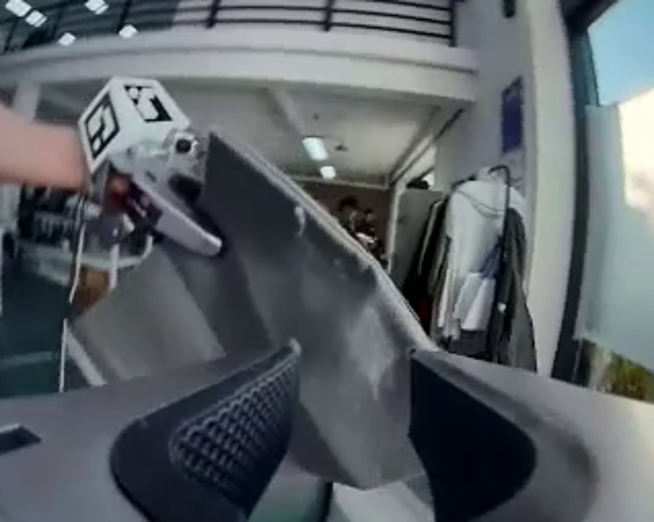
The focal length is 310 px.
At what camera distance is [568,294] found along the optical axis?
4.454 feet

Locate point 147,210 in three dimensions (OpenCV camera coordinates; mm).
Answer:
(-139, -34, 221)

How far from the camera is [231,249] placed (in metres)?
0.233

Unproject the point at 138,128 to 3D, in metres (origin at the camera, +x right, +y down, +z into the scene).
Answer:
(-0.167, -0.108, 0.232)

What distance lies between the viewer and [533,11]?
115.5 centimetres

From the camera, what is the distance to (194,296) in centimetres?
26.1

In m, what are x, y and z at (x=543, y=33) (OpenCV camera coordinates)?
(1.204, -1.200, 1.172)

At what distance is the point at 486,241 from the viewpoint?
4.816ft

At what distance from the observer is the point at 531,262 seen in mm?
1354

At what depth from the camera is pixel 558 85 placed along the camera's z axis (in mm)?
1212

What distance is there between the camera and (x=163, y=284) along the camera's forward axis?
26.0 centimetres

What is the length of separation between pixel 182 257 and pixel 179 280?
21 mm

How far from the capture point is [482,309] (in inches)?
55.33
